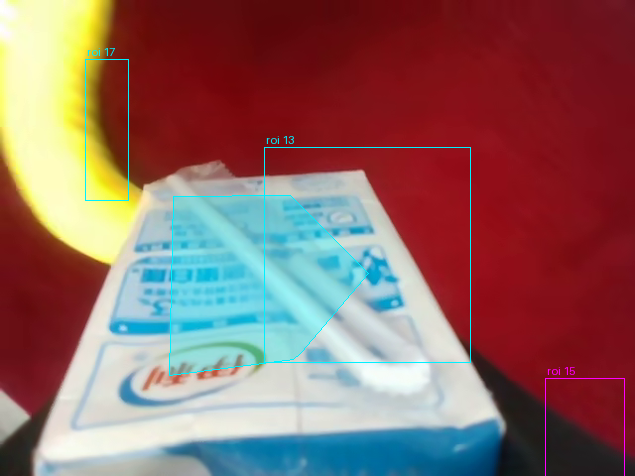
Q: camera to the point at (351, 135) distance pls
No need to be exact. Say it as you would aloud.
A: Three hundred twenty-seven millimetres
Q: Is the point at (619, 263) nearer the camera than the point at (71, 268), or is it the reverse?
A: The point at (619, 263)
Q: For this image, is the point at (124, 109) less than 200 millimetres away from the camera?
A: No
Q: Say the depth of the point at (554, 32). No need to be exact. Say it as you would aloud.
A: Three hundred millimetres
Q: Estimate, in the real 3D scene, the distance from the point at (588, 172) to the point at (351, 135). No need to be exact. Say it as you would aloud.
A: One hundred twenty-one millimetres
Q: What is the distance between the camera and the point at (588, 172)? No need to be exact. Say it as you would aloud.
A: Three hundred five millimetres
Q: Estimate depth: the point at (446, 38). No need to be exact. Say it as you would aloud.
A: Three hundred eleven millimetres
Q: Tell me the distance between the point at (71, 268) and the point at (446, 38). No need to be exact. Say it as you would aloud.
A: Two hundred fifty-four millimetres
